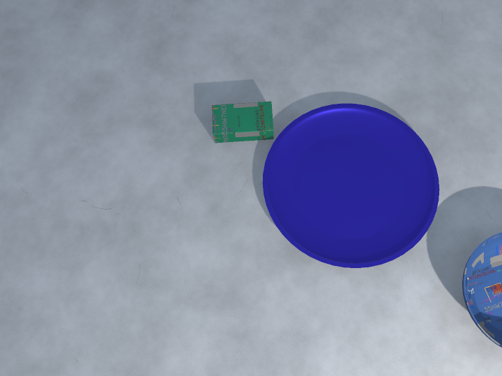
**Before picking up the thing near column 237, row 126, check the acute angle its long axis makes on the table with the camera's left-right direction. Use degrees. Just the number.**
3

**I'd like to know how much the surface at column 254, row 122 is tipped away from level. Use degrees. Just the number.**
0

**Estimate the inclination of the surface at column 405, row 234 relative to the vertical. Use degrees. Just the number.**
71

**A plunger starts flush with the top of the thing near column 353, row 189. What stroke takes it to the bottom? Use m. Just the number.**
0.012

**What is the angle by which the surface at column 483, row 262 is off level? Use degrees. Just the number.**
46

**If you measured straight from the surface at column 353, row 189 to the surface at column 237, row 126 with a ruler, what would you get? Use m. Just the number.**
0.154

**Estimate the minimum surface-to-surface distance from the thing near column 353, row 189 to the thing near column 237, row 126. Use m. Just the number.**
0.005

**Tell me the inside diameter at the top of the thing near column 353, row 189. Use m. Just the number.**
0.189

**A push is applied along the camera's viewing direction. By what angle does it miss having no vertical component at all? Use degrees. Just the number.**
71

